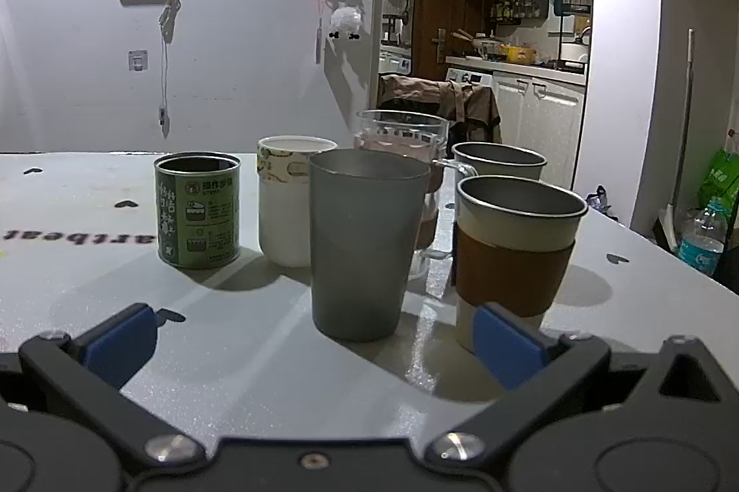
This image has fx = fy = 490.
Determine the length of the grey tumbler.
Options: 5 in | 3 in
5 in
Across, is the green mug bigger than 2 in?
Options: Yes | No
Yes
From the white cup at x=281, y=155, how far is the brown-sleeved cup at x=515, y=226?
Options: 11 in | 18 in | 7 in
7 in
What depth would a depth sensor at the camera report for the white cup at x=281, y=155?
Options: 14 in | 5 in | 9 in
14 in
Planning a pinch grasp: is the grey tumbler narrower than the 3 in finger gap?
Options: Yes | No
Yes
